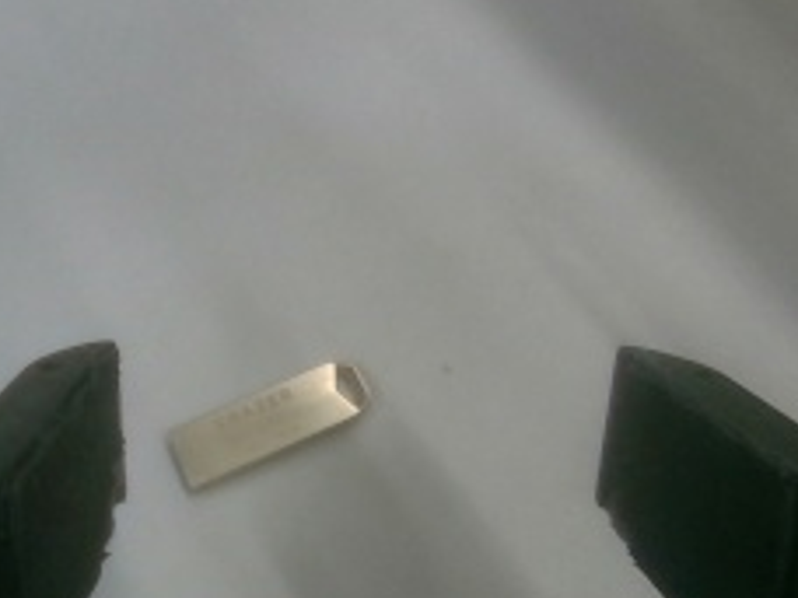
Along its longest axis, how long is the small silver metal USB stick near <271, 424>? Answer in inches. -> 1.6 in
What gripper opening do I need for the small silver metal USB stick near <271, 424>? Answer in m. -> 0.012 m
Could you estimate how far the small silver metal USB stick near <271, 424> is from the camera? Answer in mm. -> 145 mm
